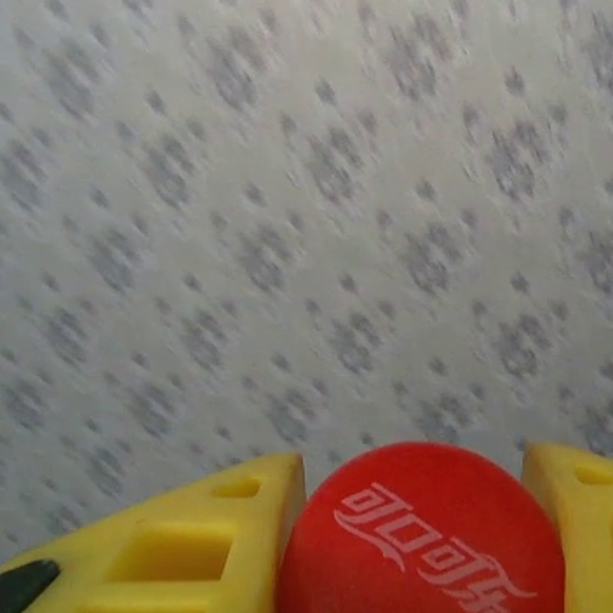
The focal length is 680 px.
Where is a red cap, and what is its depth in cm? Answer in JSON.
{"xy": [422, 545], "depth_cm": 7.0}
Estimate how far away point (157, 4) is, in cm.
42.2
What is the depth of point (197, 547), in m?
0.072
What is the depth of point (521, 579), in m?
0.069
